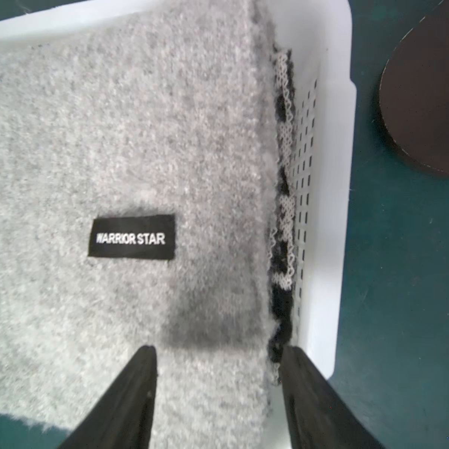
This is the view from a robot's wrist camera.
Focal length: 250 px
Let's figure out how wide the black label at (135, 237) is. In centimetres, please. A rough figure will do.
2 cm

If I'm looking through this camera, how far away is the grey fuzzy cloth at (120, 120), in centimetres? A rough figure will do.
12 cm

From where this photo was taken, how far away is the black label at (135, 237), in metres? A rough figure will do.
0.12 m

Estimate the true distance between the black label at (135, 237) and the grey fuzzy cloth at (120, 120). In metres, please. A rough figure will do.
0.05 m

